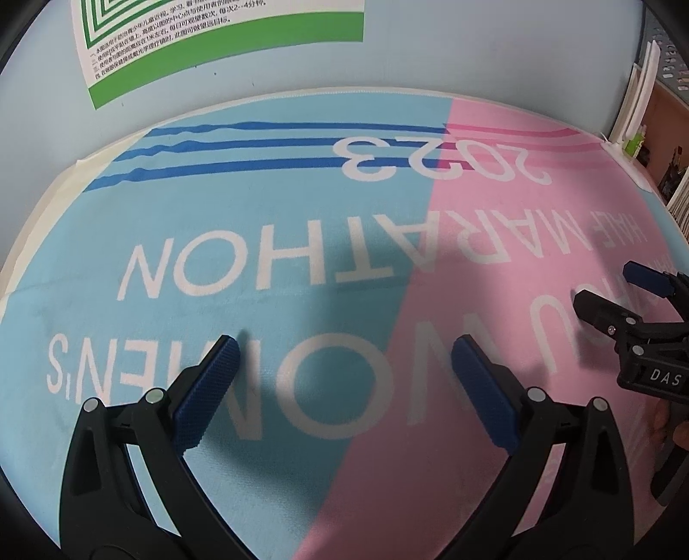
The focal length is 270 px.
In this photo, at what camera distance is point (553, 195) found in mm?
181

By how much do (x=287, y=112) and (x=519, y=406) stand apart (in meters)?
0.32

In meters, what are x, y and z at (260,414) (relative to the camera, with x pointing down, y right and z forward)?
(0.058, -0.035, 0.093)

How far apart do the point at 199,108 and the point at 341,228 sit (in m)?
0.36

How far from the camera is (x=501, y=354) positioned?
0.11 meters

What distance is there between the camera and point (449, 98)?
1.002 ft

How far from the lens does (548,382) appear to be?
0.312 feet

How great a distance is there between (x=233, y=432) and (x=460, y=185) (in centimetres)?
20.6

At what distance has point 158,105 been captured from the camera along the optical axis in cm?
28.4

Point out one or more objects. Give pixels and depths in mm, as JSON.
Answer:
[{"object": "pale blue wall", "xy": [431, 51], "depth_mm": 284}]

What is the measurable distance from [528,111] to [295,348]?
52.4 centimetres

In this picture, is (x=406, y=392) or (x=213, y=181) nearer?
(x=406, y=392)

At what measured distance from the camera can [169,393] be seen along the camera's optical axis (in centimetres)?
6.4

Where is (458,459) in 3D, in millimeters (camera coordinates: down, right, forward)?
(76, 46, 80)

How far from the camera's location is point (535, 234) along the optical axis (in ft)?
0.50

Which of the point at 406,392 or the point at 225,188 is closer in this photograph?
the point at 406,392

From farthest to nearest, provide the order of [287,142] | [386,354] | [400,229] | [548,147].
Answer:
1. [548,147]
2. [287,142]
3. [400,229]
4. [386,354]

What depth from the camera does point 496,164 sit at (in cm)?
20.0
